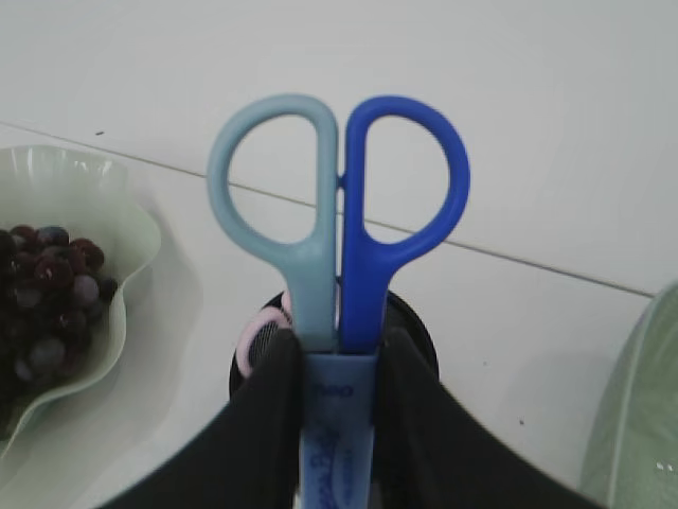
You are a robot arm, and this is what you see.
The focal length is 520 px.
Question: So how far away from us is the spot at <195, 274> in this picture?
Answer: 36.1cm

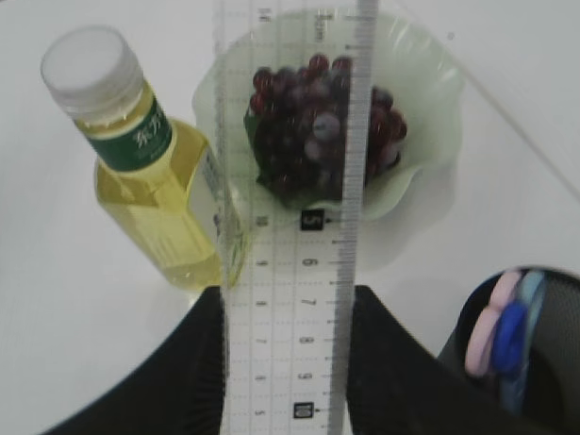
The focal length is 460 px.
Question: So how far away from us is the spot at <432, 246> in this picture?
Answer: 35.8cm

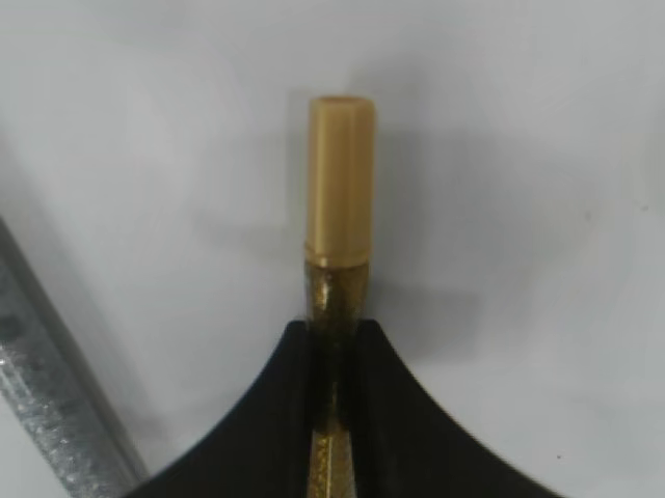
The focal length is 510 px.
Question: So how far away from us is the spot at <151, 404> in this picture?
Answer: 13.0cm

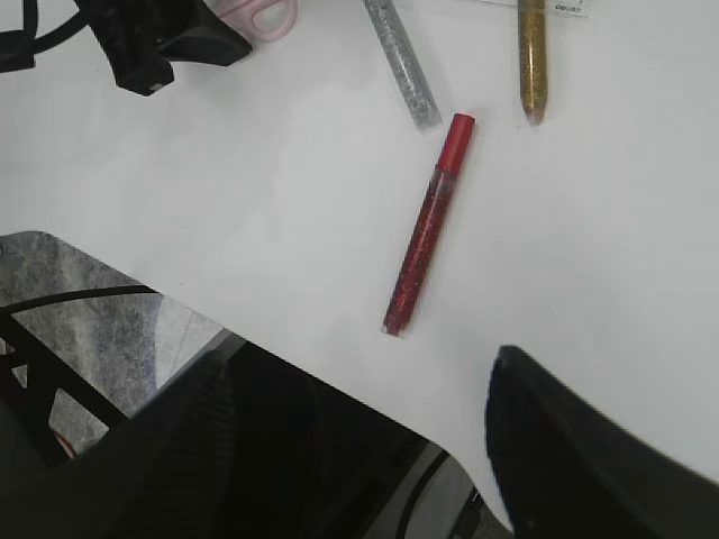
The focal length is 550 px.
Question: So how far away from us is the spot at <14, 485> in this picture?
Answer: 44.2cm

